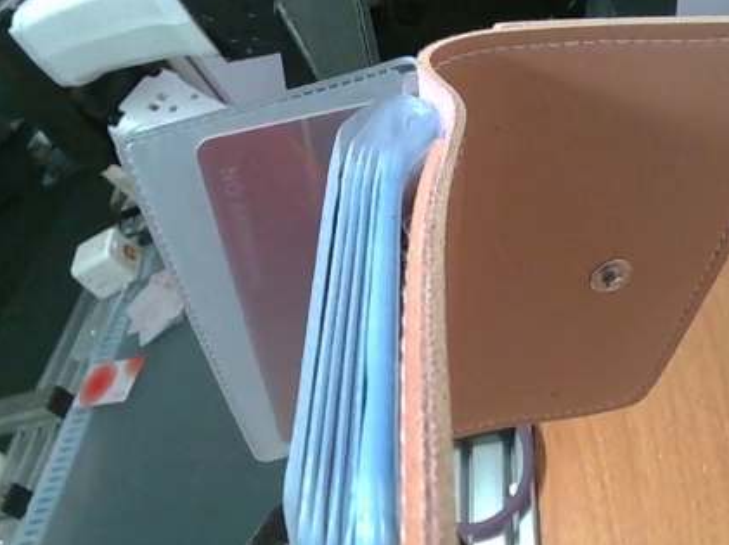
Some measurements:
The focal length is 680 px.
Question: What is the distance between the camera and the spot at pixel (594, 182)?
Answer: About 12.1 centimeters.

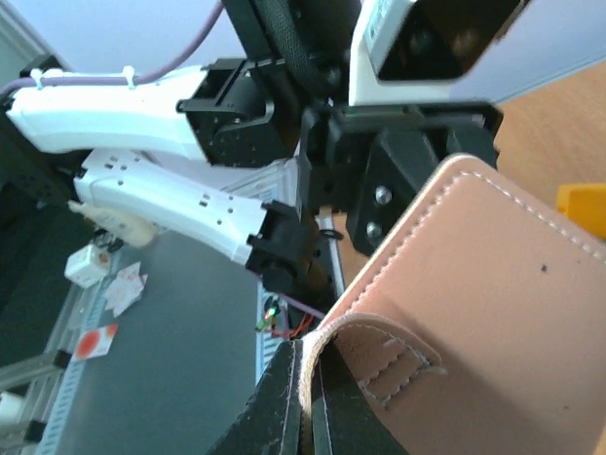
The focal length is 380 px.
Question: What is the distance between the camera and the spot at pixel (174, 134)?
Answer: About 29.0 centimeters.

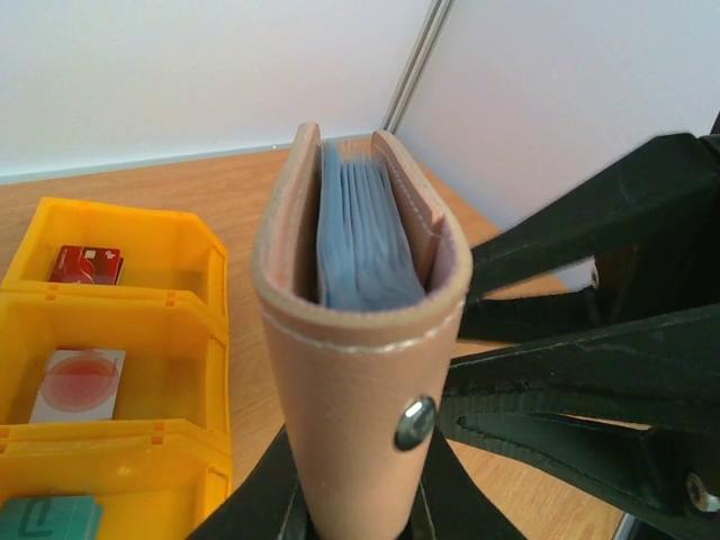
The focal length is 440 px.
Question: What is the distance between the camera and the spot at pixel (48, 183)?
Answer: About 53.1 centimeters.

